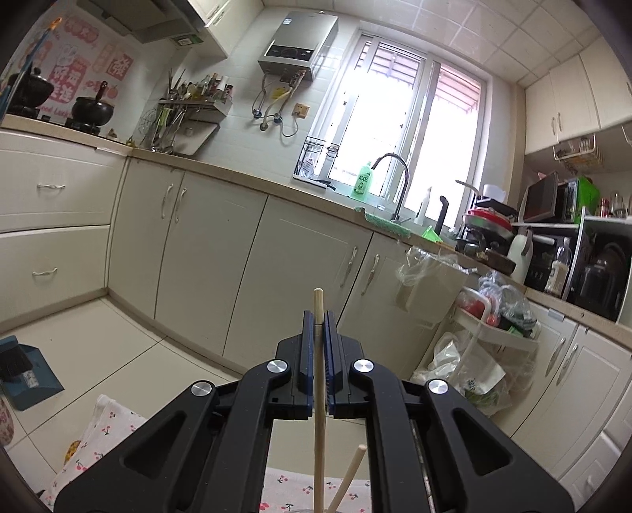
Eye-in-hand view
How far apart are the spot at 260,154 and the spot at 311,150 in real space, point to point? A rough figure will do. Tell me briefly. ~0.3 m
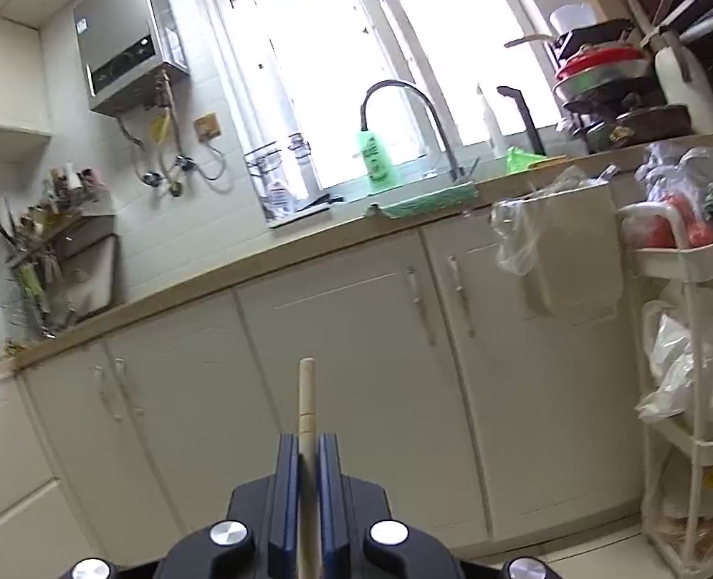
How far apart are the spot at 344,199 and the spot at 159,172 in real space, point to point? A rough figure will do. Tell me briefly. ~0.7 m
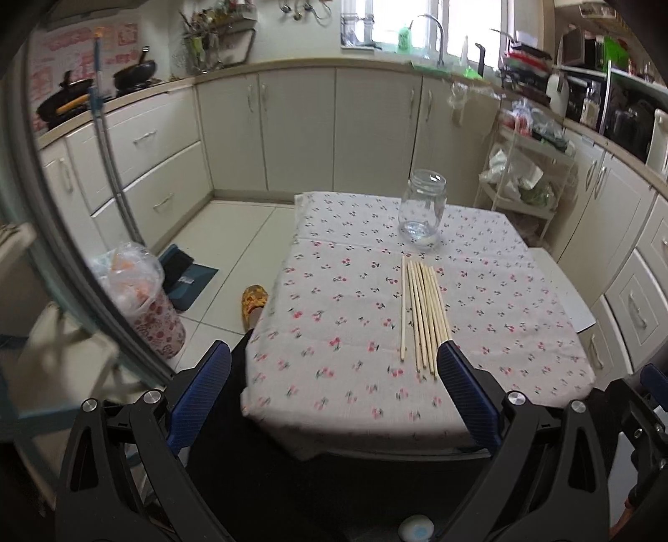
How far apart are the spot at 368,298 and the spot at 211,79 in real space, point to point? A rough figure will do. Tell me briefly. ~1.3 m
